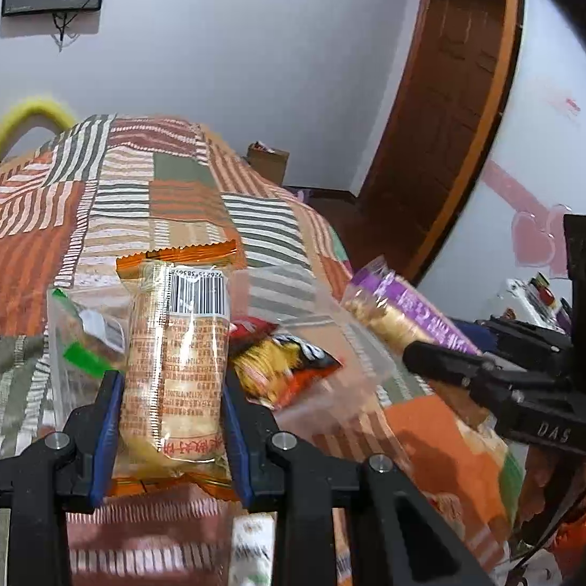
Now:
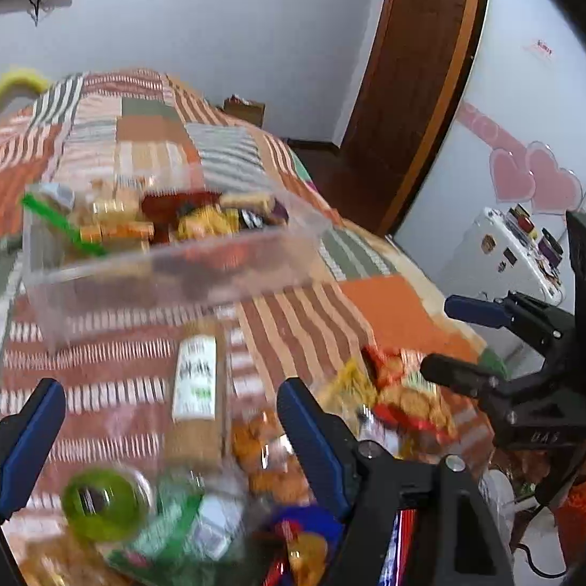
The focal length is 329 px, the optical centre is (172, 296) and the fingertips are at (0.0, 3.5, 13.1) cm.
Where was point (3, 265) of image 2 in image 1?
[19, 375]
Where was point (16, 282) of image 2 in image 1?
[38, 406]
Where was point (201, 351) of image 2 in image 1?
[258, 531]
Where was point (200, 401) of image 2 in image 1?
out of view
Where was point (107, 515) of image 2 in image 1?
out of view
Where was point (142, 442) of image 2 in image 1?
out of view
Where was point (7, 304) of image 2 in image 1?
[28, 436]
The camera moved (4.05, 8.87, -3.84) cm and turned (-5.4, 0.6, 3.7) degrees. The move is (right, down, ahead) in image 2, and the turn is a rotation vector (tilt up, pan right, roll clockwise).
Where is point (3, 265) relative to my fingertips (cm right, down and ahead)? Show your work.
Match in image 1: (19, 375)
Lens distortion: too large to triangulate
Depth ≈ 31.3 cm
Right of the camera ≈ -17.9 cm
Down from the camera ≈ -3.4 cm
From the fingertips = (right, down, depth) - fingertips = (-17.9, -3.4, 31.3) - (0.0, 3.5, 13.1) = (-17.9, -6.9, 18.2) cm
If I closed now, would that point be between the fingertips? no
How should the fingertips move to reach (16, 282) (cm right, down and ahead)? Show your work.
Match in image 1: (38, 406)
Lens distortion: too large to triangulate
Depth ≈ 29.3 cm
Right of the camera ≈ -15.2 cm
Down from the camera ≈ -1.4 cm
From the fingertips = (right, down, depth) - fingertips = (-15.2, -1.4, 29.3) - (0.0, 3.5, 13.1) = (-15.2, -4.9, 16.2) cm
If I closed now, would that point be between the fingertips? no
